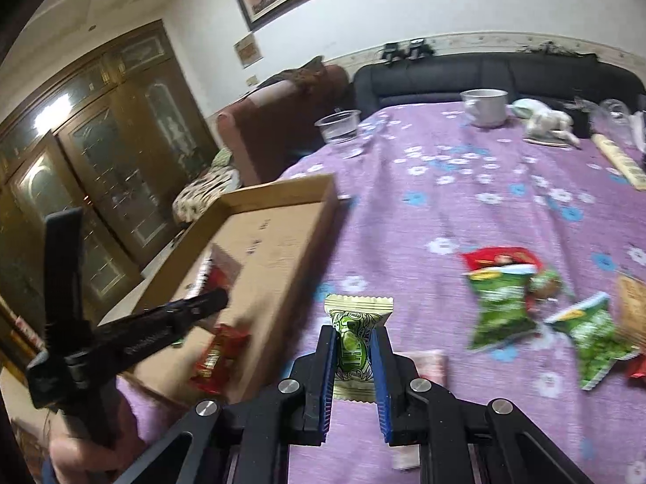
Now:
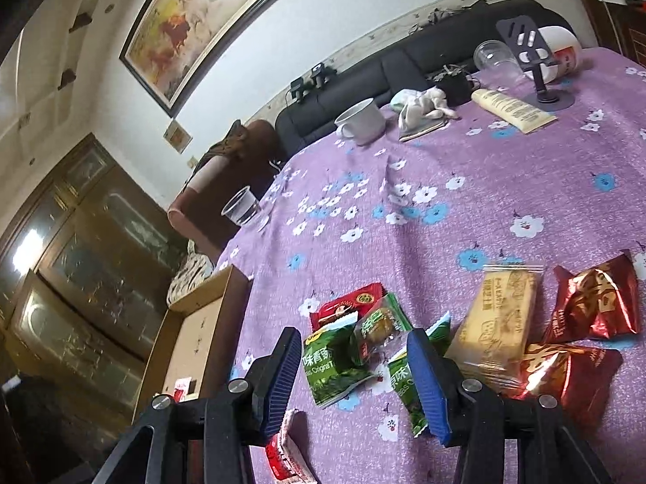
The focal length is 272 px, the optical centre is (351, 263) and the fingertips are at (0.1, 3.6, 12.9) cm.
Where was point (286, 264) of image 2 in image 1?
[402, 197]
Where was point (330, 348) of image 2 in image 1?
[521, 288]
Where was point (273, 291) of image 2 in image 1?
[387, 217]
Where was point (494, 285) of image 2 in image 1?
[629, 285]
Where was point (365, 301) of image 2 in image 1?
[525, 259]
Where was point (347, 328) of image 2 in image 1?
[526, 276]
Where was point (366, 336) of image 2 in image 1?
[536, 290]
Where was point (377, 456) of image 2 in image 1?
[536, 411]
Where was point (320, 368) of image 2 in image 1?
[507, 306]
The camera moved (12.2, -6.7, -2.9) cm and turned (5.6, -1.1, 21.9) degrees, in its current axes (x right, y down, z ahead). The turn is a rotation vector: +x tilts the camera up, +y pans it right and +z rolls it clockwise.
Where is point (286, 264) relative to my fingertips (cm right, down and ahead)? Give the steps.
Match in image 1: (402, 197)
Lens distortion: small
With the camera's turn undone = (402, 197) rotated by (-5.6, 1.1, -21.9) degrees = (383, 209)
Shift in x = 383 − 286 = 97 px
Pixels from centre = 383 − 351 = 32 px
Depth = (focal length × move right − pixels from centre × move ahead) / shift = (272 × 12.2 − 32 × (-2.9)) / 97 = (3318.4 − (-92.8)) / 97 = 3411.2 / 97 = 35.2 cm
Right of the camera = (x − centre x) × depth / focal length = (286 − 351) × 35.2 / 272 = -8.4 cm
Down from the camera = (y − centre y) × depth / focal length = (264 − 263) × 35.2 / 272 = 0.1 cm
Offset = (right, down, depth) − fingertips = (-8.4, 0.1, 35.2) − (0.1, 3.6, 12.9) = (-8.5, -3.5, 22.3) cm
If I closed now, would that point be between the fingertips? no
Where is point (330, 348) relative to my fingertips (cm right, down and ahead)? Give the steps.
Match in image 1: (521, 288)
Lens distortion: too large to triangulate
Depth ≈ 17.3 cm
Right of the camera ≈ -1.4 cm
Down from the camera ≈ 5.6 cm
Offset = (right, down, depth) − fingertips = (-1.4, 5.6, 17.3) − (0.1, 3.6, 12.9) = (-1.5, 2.0, 4.4) cm
If I closed now, would that point be between the fingertips? no
